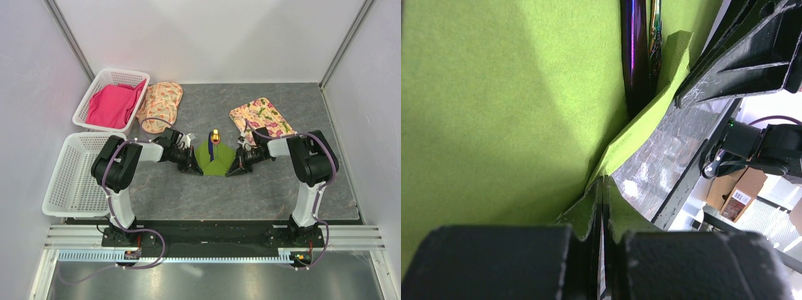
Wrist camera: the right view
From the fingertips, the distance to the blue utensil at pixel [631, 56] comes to 7 centimeters.
